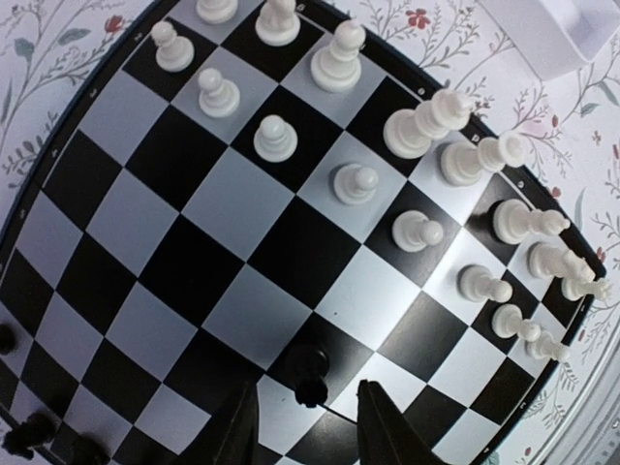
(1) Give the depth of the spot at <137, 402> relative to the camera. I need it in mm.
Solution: Roughly 119 mm.
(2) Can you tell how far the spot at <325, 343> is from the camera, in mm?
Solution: I'd estimate 125 mm.
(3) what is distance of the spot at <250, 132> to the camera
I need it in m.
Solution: 0.121 m or so.
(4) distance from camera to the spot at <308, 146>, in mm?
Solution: 122 mm.
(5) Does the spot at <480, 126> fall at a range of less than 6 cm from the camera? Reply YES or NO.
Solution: NO
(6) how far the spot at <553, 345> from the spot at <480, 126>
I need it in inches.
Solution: Looks like 4.3 in.
